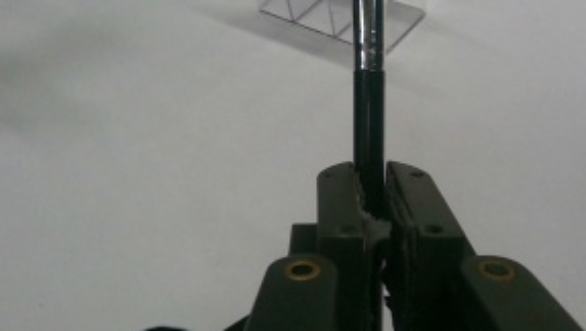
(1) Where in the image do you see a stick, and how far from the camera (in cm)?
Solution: (366, 7), 8.8 centimetres
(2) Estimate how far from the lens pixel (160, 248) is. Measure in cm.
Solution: 24.9
